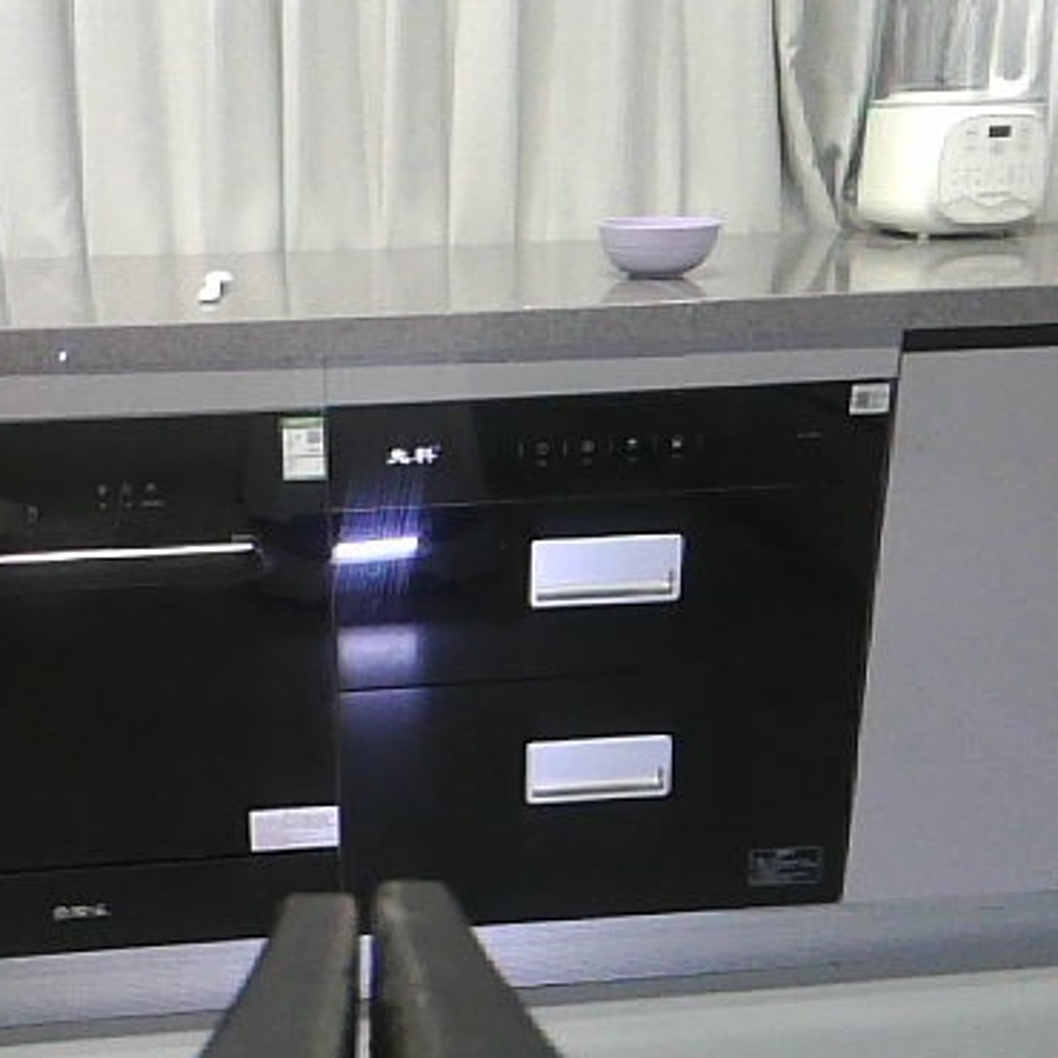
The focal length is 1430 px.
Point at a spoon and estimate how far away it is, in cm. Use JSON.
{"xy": [215, 284], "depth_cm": 156.8}
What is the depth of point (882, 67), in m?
1.944
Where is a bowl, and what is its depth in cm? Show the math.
Pixel: (659, 244)
Opposite edges: (604, 248), (713, 248)
Size in pixels = 713 - 604 = 109 px
Actual size: about 11.4 cm
Distance = focal length * actual size / size in pixels = 1430 * 11.4 / 109 = 149.6 cm
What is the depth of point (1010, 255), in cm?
166.7
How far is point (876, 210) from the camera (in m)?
1.915
